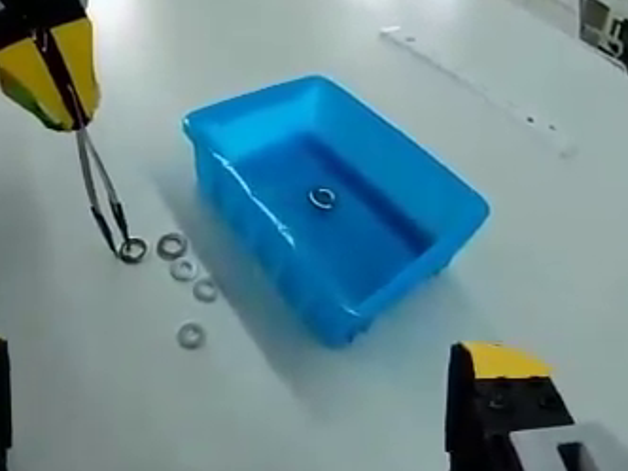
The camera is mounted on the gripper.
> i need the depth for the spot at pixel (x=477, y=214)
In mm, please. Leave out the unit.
224
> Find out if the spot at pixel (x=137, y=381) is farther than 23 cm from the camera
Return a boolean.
False
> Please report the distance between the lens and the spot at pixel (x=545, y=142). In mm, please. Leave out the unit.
386
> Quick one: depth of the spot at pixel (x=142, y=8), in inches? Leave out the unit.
18.1
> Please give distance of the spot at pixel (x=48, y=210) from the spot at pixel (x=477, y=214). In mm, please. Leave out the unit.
278
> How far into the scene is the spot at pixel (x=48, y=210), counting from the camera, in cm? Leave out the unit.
23.1
